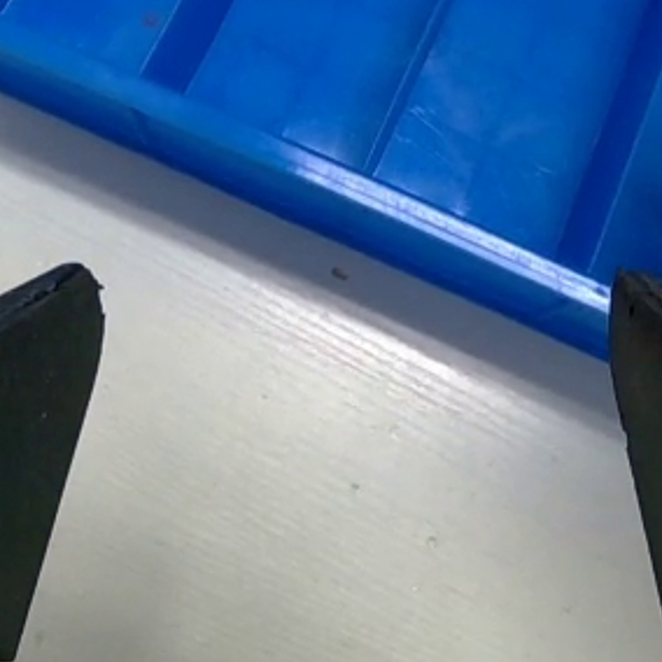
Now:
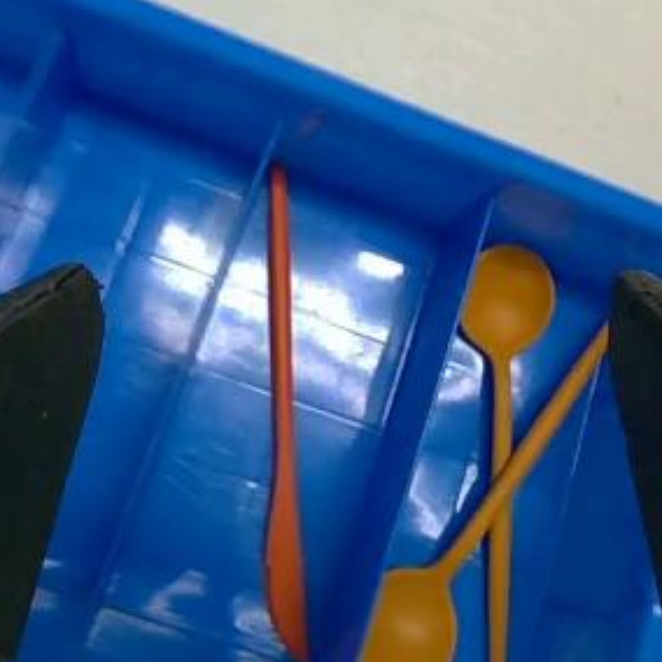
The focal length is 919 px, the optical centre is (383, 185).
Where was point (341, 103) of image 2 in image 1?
out of view
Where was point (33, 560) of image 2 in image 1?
on the gripper
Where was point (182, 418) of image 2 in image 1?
[423, 88]
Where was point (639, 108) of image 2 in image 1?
out of view
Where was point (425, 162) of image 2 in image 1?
out of view
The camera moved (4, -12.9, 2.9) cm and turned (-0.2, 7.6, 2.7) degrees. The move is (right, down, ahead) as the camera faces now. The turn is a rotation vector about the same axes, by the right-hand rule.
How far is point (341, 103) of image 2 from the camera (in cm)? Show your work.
Same point in image 1: out of view, so can't triangulate
Depth by eye ≈ 30.7 cm
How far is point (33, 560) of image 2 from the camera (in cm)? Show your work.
Same point in image 1: it moves with the camera, so can't triangulate
Depth by eye ≈ 12.3 cm
